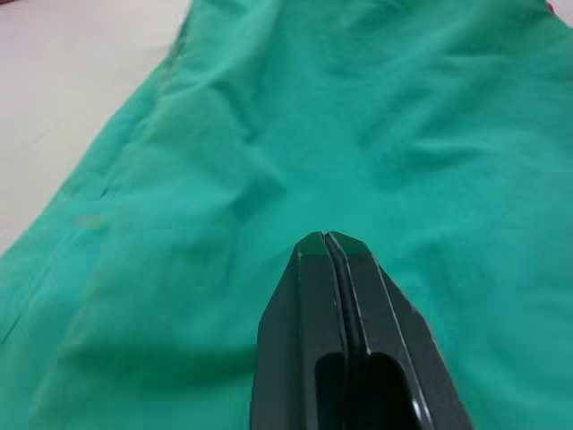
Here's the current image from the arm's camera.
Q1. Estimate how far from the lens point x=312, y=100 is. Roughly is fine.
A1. About 5 in.

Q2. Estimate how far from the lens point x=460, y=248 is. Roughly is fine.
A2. About 4 in.

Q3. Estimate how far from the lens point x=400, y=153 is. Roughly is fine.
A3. About 5 in.

